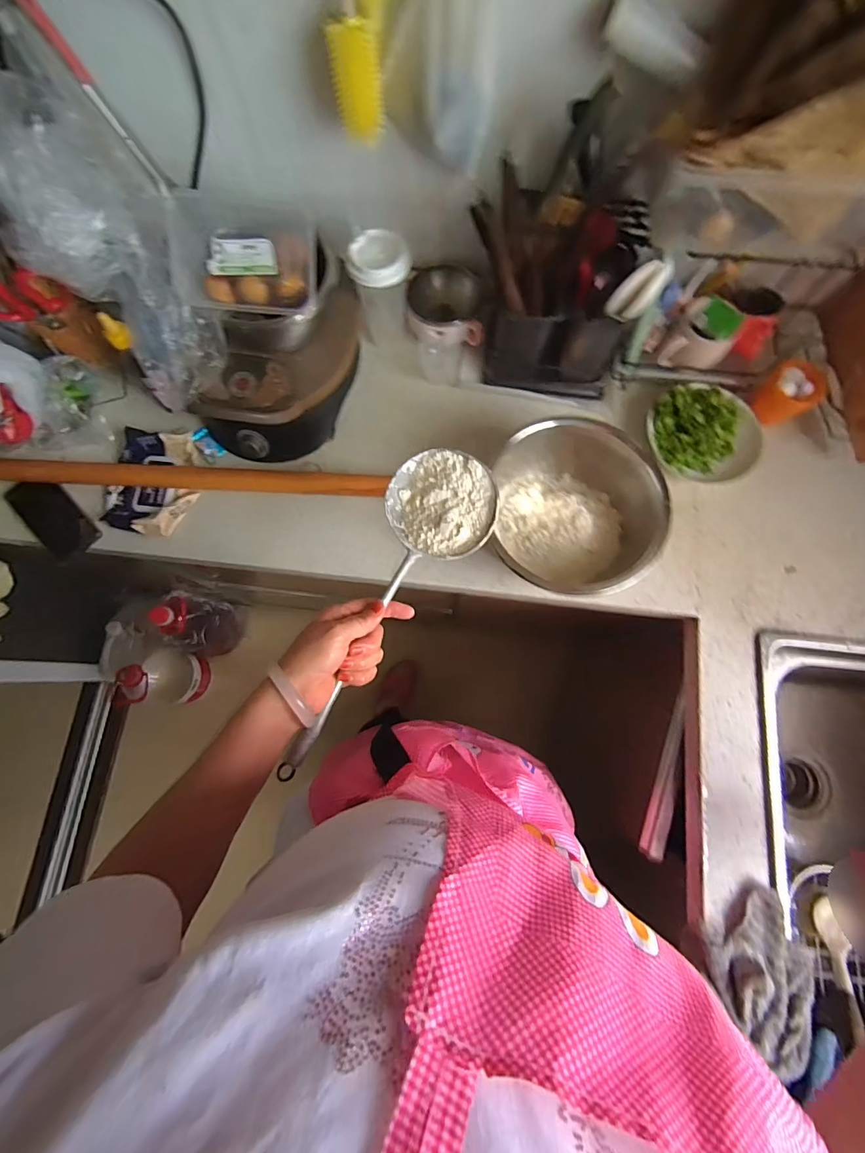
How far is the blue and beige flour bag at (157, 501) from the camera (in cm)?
68.8
